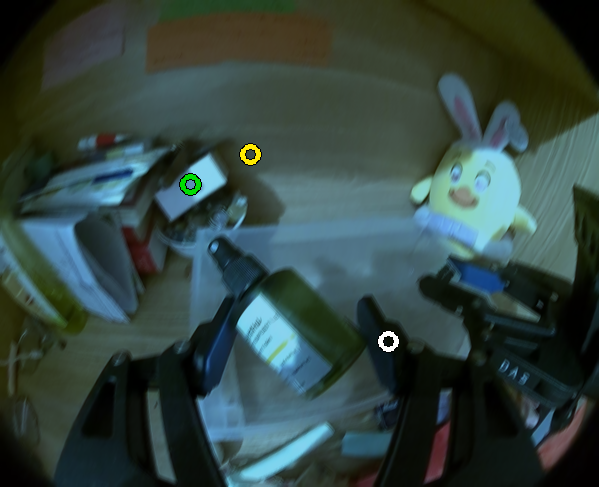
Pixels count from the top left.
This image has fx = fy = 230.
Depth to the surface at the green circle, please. 0.201 metres
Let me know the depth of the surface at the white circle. 0.078 metres
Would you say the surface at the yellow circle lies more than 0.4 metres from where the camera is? no
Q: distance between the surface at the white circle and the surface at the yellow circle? 0.261 metres
